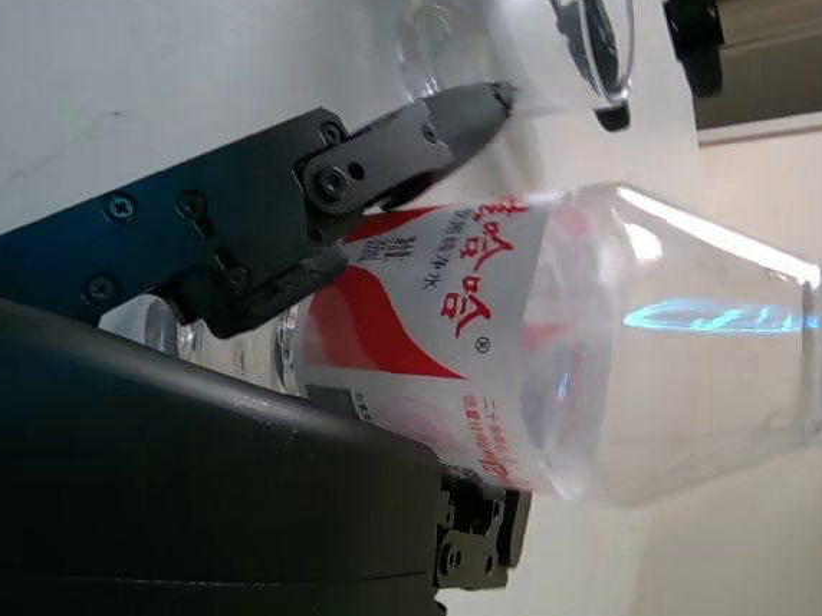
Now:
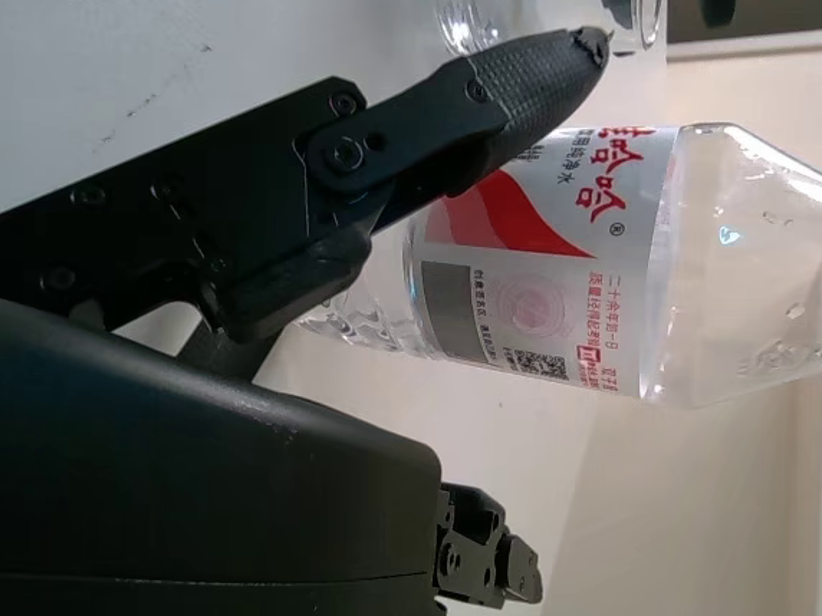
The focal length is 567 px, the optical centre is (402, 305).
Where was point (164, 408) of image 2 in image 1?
on the gripper
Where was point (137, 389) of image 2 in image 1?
on the gripper
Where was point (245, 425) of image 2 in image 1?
on the gripper
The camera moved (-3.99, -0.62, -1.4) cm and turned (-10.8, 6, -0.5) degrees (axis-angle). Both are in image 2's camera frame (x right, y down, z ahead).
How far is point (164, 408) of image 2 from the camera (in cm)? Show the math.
Match in image 1: it moves with the camera, so can't triangulate
Depth ≈ 5.7 cm
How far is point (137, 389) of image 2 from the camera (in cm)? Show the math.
Match in image 1: it moves with the camera, so can't triangulate
Depth ≈ 5.5 cm
